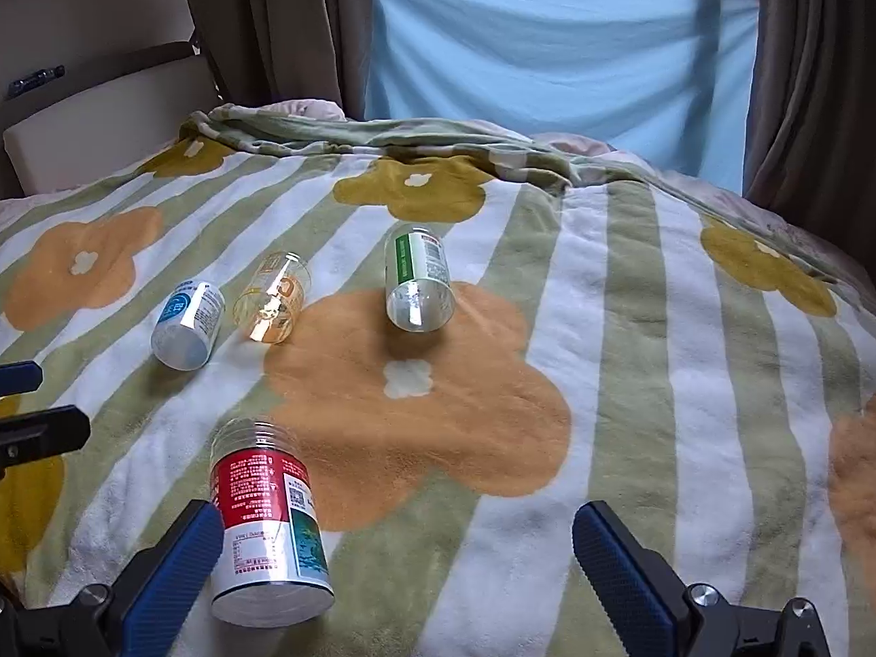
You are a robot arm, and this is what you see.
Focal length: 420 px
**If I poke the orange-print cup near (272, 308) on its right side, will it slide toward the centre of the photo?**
no

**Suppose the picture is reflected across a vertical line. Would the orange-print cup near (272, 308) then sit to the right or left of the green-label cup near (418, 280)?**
right

